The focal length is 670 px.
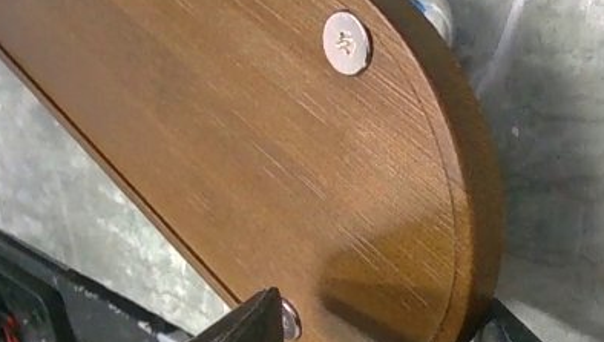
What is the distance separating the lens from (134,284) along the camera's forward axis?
313mm

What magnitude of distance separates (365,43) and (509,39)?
34 millimetres

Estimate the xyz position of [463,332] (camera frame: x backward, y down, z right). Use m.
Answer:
(-0.126, 0.032, 0.032)

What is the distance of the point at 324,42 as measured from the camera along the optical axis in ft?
0.425

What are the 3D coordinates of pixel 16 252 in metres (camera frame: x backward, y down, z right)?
(-0.420, 0.049, -0.168)

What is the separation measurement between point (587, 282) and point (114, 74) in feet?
0.473

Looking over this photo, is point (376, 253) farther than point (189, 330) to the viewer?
No

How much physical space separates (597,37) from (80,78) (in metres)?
0.162

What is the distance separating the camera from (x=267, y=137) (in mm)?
156

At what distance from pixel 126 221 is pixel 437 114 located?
0.210 meters

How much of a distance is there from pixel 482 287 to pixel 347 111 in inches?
1.70

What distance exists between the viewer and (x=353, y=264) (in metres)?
0.145

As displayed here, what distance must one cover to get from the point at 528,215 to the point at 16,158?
303mm

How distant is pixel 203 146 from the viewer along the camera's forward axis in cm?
17.9

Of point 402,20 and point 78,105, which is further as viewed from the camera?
point 78,105

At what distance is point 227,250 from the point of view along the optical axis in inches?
7.38

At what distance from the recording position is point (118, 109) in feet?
0.692

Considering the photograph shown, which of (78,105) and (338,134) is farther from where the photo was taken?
(78,105)

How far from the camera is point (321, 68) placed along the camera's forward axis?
5.29 inches

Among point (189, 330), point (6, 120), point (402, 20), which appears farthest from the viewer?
point (6, 120)

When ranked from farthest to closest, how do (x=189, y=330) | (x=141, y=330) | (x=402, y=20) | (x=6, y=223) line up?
(x=6, y=223) → (x=141, y=330) → (x=189, y=330) → (x=402, y=20)

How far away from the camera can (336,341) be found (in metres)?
0.159

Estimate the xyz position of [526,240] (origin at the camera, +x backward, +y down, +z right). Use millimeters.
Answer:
(-144, 15, 51)
